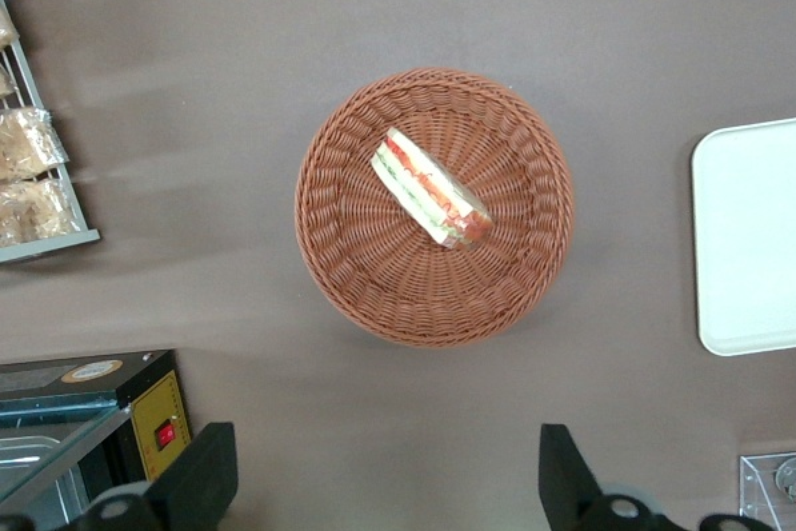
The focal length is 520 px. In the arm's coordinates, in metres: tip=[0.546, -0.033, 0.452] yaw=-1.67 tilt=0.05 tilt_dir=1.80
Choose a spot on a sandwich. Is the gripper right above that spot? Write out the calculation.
Sandwich: at (431, 188)
Spot straight below the gripper: (434, 242)
Error right in the image ≈ 0.001 m
Error up in the image ≈ 0.064 m
Image right, in the arm's axes = (cos(yaw), sin(yaw)) = (cos(-1.67), sin(-1.67)) = (-0.099, -0.995)
Image up, in the arm's axes = (-sin(yaw), cos(yaw)) = (0.995, -0.099)
Move = error right × image right + error up × image up = 0.001 × (-0.099, -0.995) + 0.064 × (0.995, -0.099) = (0.064, -0.007) m
Goal = tip + move = (0.546, -0.033) + (0.064, -0.007) = (0.610, -0.040) m
Distance to move = √(0.064² + (-0.007)²) = 0.064 m
Lined up (within 0.02 m)? 0.064 ≥ 0.02, so no
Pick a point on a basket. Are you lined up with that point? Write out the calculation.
Basket: at (360, 259)
Spot straight below the gripper: (434, 242)
Error right in the image ≈ -0.086 m
Error up in the image ≈ -0.019 m
Image right, in the arm's axes = (cos(yaw), sin(yaw)) = (cos(-1.67), sin(-1.67)) = (-0.099, -0.995)
Image up, in the arm's axes = (-sin(yaw), cos(yaw)) = (0.995, -0.099)
Move = error right × image right + error up × image up = -0.086 × (-0.099, -0.995) + (-0.019) × (0.995, -0.099) = (-0.010, 0.087) m
Goal = tip + move = (0.546, -0.033) + (-0.010, 0.087) = (0.536, 0.054) m
Distance to move = √((-0.010)² + 0.087²) = 0.088 m
Lined up (within 0.02 m)? 0.088 ≥ 0.02, so no
